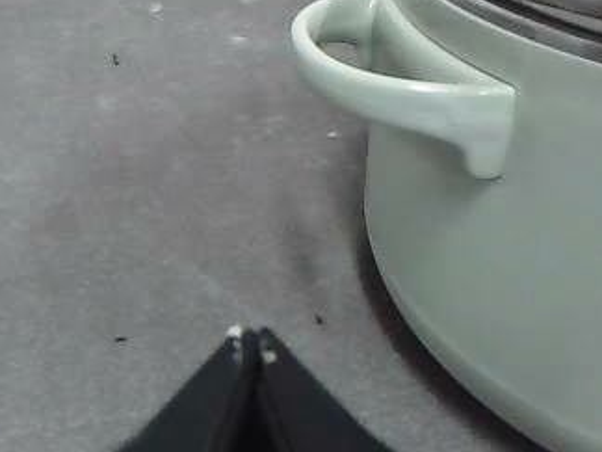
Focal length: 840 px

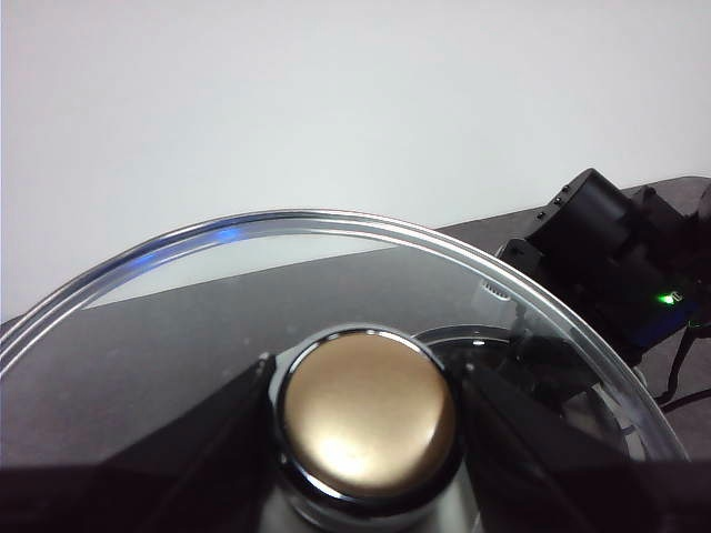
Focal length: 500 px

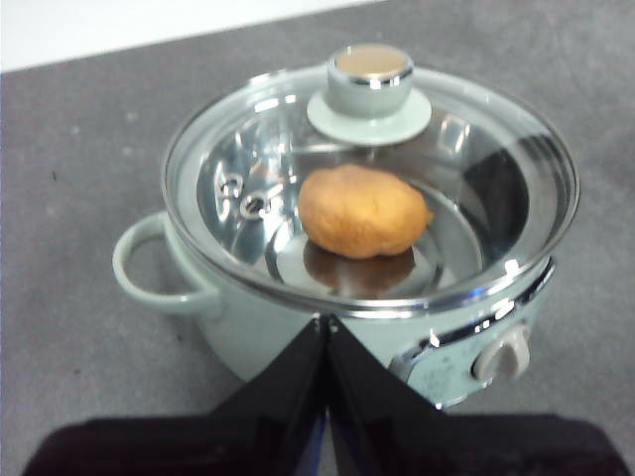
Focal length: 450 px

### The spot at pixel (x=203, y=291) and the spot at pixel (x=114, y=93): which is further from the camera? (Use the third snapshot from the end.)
The more distant is the spot at pixel (x=114, y=93).

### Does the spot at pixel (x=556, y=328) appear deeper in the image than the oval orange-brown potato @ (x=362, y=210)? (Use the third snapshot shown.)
yes

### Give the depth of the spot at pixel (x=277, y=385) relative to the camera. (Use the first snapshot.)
It's 0.109 m away.

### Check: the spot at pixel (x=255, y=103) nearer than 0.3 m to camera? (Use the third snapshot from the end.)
no

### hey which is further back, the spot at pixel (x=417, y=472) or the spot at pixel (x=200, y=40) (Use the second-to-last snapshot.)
The spot at pixel (x=200, y=40), I'd say.

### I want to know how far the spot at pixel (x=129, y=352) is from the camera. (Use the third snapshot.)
Depth: 0.340 m.

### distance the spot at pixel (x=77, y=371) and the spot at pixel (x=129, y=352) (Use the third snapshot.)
I get 0.036 m.

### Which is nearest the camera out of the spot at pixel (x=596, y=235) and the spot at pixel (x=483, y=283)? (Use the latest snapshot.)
That would be the spot at pixel (x=483, y=283).

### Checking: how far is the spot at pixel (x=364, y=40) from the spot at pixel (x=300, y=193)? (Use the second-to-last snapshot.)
I get 0.257 m.

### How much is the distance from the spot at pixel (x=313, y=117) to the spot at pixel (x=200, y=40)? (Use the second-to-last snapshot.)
Just about 0.190 m.

